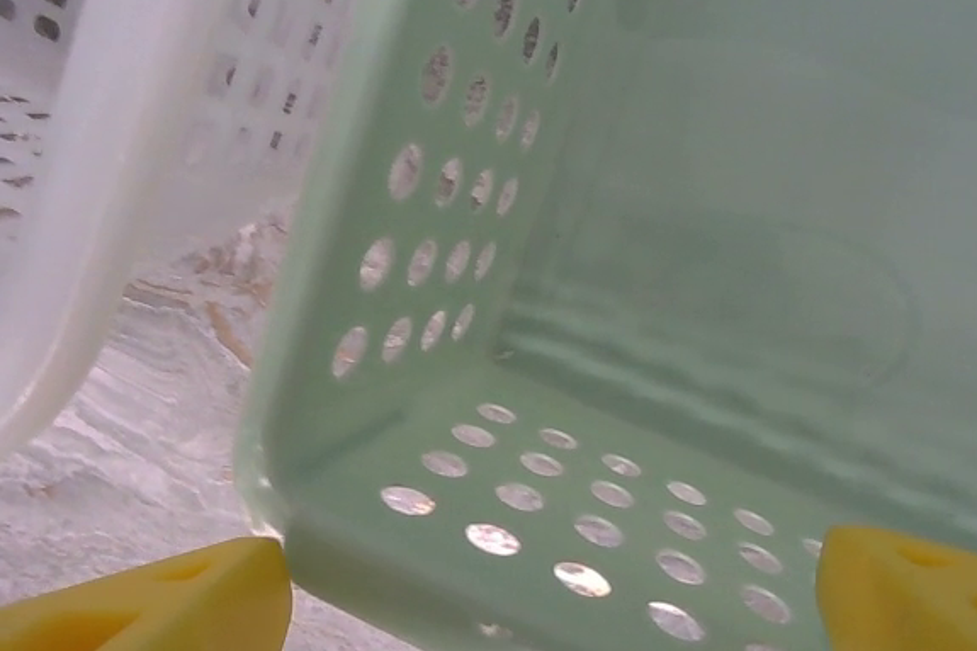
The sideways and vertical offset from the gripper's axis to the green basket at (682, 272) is 3.1cm right and 1.3cm up.
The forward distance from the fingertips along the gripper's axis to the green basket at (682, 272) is 7.7cm.
